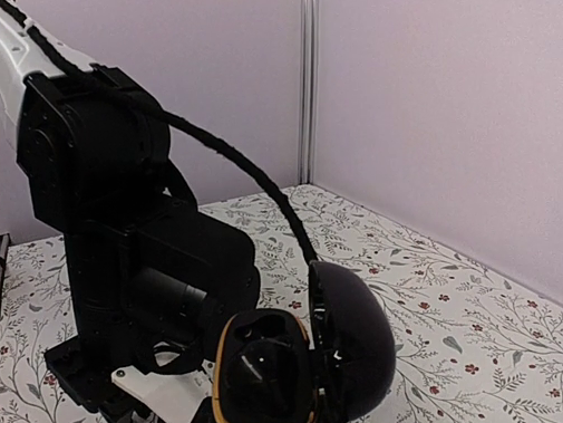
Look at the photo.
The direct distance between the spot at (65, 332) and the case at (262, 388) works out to 43.8 centimetres.
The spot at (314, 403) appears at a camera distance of 6.9 centimetres.
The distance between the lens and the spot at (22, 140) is 16.9 centimetres.
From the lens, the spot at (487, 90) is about 54.4 centimetres away.
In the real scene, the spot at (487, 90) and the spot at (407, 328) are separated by 40.2 centimetres, point to point.
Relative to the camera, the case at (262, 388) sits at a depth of 6.7 centimetres.
